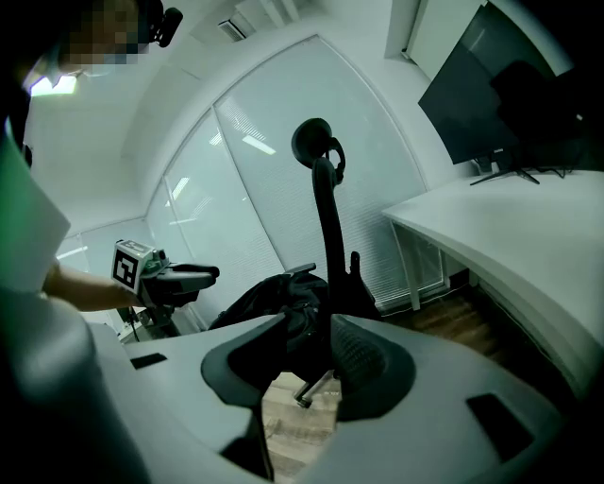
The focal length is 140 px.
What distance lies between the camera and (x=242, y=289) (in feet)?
4.919

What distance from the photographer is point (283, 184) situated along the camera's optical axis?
1062 millimetres

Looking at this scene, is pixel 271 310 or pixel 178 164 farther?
pixel 178 164

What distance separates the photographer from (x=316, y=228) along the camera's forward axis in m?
1.073

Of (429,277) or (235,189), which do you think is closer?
(429,277)

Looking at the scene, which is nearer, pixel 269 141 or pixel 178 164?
pixel 269 141

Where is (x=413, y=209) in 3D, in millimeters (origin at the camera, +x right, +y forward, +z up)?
(499, 543, 148)

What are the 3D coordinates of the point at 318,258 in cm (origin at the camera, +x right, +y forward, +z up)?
(12.2, 113.2, -13.1)

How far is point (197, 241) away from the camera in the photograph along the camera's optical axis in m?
1.544

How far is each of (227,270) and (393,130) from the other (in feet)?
6.500

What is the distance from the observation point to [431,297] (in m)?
0.903

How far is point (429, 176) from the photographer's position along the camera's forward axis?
733 millimetres

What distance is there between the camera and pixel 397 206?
30.61 inches

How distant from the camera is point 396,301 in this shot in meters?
1.006

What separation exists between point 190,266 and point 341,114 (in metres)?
1.229

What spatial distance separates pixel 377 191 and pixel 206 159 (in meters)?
1.672

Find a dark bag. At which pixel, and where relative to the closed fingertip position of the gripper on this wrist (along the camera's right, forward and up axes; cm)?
(268,294), offset (-13.3, 44.2, -15.8)

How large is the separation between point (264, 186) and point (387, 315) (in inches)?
58.97
